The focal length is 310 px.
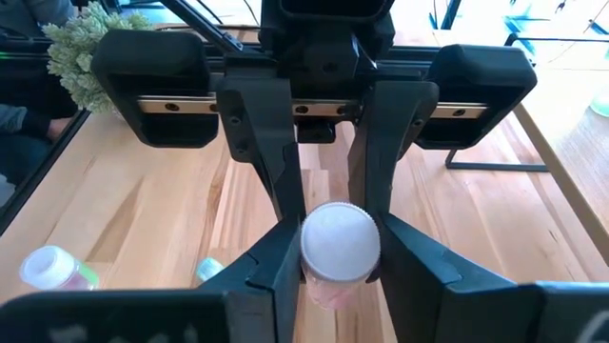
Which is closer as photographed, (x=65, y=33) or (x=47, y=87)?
(x=65, y=33)

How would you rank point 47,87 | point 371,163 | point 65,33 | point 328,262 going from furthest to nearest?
point 47,87 → point 65,33 → point 371,163 → point 328,262

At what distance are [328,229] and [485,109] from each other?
0.368ft

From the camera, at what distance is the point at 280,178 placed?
12.4 centimetres

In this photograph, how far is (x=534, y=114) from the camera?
259 millimetres

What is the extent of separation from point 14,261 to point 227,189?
8.87 inches

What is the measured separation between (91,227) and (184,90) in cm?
29.8

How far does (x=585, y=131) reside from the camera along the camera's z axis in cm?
24.8

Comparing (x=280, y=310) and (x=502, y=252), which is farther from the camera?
(x=502, y=252)

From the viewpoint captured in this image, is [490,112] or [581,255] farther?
[581,255]

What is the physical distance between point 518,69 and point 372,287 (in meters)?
0.237

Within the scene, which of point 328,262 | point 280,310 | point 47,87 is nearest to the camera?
point 280,310

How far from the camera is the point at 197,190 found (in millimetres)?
381

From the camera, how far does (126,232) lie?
340 millimetres

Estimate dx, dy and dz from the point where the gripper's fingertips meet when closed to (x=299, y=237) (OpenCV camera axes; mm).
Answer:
(-14, 1, -20)

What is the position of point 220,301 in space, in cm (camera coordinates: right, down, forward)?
(-1.0, 1.5, 3.4)

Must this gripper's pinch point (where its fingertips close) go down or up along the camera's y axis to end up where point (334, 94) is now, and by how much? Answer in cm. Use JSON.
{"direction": "up", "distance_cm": 5.4}

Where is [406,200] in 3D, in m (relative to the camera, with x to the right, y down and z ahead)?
(0.117, 0.035, 0.378)

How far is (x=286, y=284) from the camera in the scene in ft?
0.234

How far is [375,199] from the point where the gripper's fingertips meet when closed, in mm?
26

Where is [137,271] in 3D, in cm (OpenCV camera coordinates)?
(-17.8, 10.2, 31.3)

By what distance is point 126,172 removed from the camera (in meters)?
0.395

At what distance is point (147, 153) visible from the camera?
0.417 meters

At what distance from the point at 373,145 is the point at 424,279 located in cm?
7.3

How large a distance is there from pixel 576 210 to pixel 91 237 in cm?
44.3

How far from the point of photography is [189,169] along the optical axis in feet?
1.320

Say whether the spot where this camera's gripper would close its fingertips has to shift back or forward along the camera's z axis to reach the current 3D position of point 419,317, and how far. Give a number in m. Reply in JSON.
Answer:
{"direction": "back", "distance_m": 0.041}
